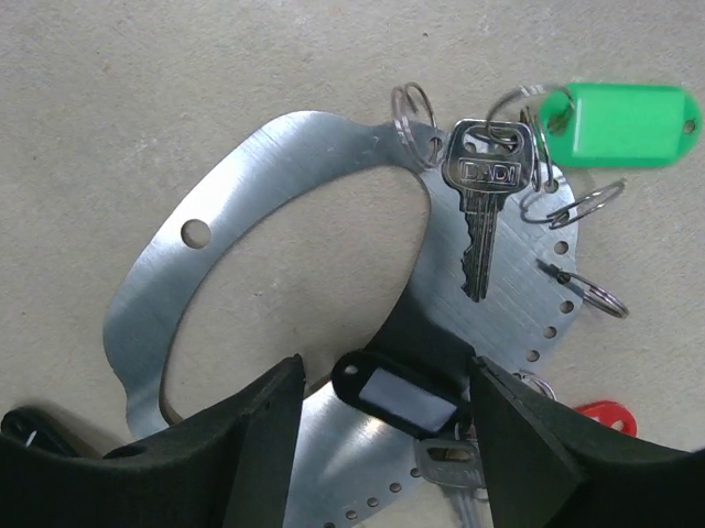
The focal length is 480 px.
left or right from the jaws to the bare silver key @ (486,167) = right
the bare silver key @ (486,167) forward offset from the gripper tips along the approach axis (centimeters) = 3.5
distance, fingertips to the green tag @ (626,125) (centimeters) = 9.4
